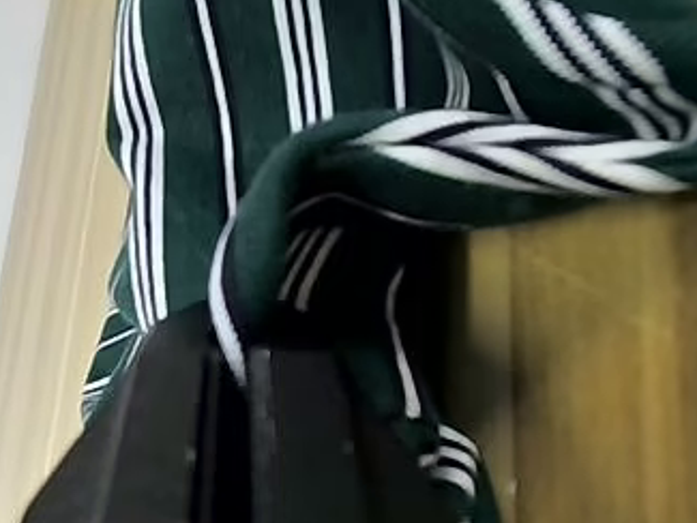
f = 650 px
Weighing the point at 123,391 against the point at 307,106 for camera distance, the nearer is the point at 123,391.
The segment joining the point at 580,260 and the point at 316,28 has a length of 0.058 metres.
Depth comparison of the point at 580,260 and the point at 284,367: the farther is the point at 580,260.
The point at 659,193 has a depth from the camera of 0.093 metres.
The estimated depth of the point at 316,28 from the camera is 0.115 metres.
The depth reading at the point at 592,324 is 0.108 metres.
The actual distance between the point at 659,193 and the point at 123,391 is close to 0.072 metres.
